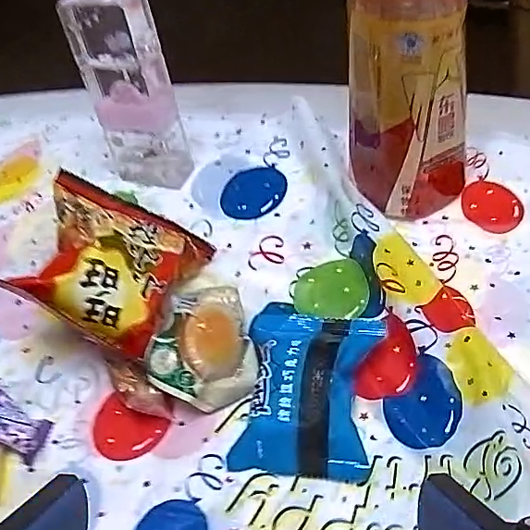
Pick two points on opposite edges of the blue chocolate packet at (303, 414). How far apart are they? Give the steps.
Real size: about 8.2 cm
Edge pixels: (297, 474), (314, 316)
Apparent size = sqrt((314 - 297)^2 + (474 - 316)^2) = 159 px
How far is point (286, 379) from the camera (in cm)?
32.8
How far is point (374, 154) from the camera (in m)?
0.392
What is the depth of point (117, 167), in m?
0.491
